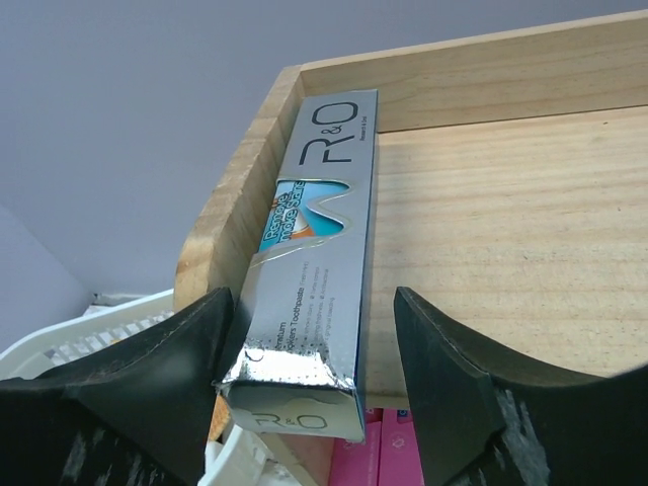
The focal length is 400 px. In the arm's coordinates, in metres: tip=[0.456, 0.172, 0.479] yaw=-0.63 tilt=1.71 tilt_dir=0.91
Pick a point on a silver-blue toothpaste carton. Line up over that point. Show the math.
Silver-blue toothpaste carton: pixel (320, 243)
Going straight down, the gripper lands at: (310, 297)
Offset right in the picture ≈ 0.007 m
Offset up in the picture ≈ 0.016 m
Picture right, in the arm's axes = (cos(yaw), sin(yaw)) = (cos(-0.63), sin(-0.63)) = (0.808, -0.589)
Picture up, in the arm's axes = (-sin(yaw), cos(yaw)) = (0.589, 0.808)
Move = offset right * picture right + offset up * picture up = 0.007 * (0.808, -0.589) + 0.016 * (0.589, 0.808) = (0.015, 0.009) m
Target = tip + move = (0.456, 0.172) + (0.015, 0.009) = (0.471, 0.181) m
Length of the move = sqrt(0.015^2 + 0.009^2) = 0.017 m
Lined up to begin with (within 0.02 m)? 0.017 < 0.02, so yes
